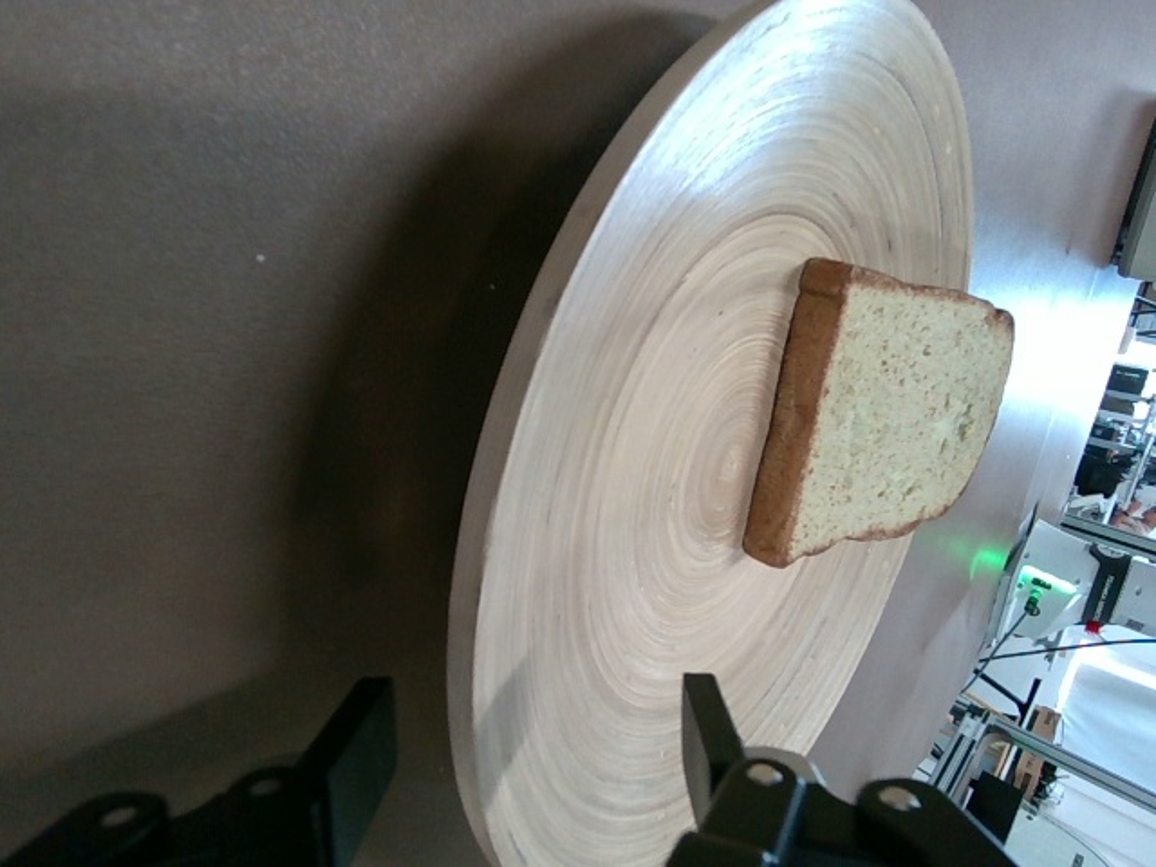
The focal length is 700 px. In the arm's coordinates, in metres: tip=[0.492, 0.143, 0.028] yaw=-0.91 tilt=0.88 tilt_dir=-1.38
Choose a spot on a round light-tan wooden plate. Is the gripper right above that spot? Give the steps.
Round light-tan wooden plate: at (615, 506)
Spot straight below the gripper: (533, 701)
Error right in the image ≈ 0.049 m
Error up in the image ≈ 0.025 m
Image right, in the arm's axes = (cos(yaw), sin(yaw)) = (cos(-0.91), sin(-0.91)) = (0.614, -0.790)
Image up, in the arm's axes = (-sin(yaw), cos(yaw)) = (0.790, 0.614)
Move = error right * image right + error up * image up = 0.049 * (0.614, -0.790) + 0.025 * (0.790, 0.614) = (0.050, -0.023) m
Target = tip + move = (0.492, 0.143) + (0.050, -0.023) = (0.542, 0.120) m
Distance to move = sqrt(0.050^2 + (-0.023)^2) = 0.055 m
Lined up (within 0.02 m)? 0.055 >= 0.02, so no
